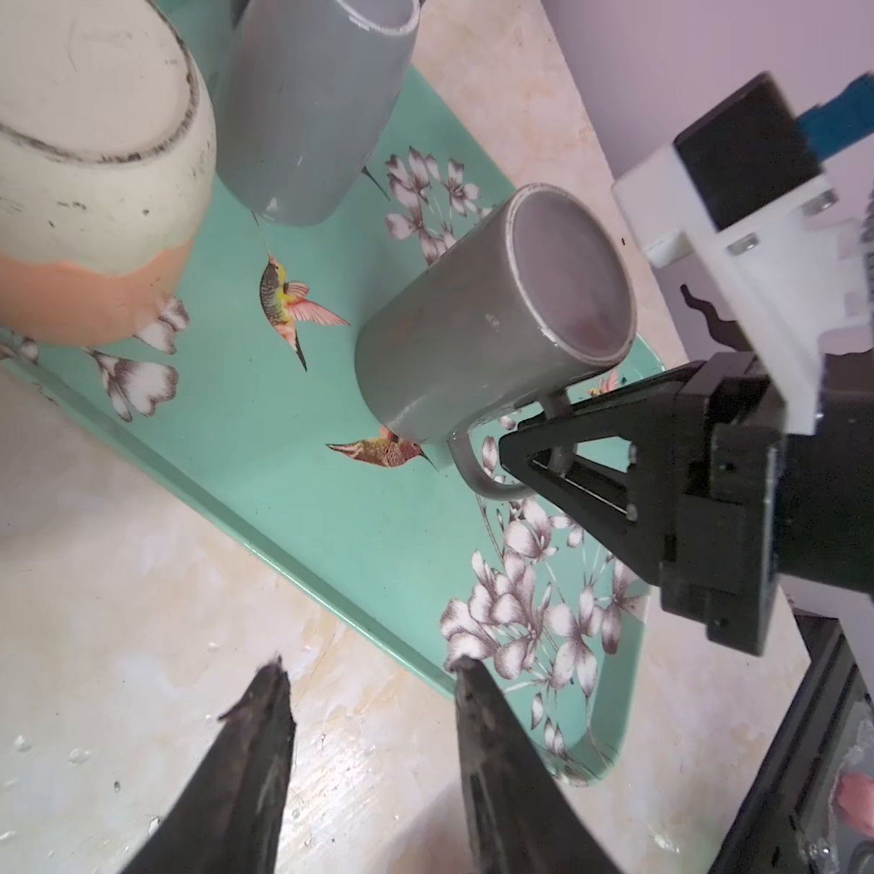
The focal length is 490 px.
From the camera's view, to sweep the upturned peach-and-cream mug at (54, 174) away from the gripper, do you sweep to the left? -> yes
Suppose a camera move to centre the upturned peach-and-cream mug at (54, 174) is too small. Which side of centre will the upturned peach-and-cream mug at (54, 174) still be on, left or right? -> left
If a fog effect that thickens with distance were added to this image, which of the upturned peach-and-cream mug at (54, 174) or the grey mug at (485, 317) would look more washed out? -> the grey mug
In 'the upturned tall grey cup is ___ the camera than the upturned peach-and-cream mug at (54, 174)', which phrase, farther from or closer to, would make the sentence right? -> farther from
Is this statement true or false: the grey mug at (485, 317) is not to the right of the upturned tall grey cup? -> false
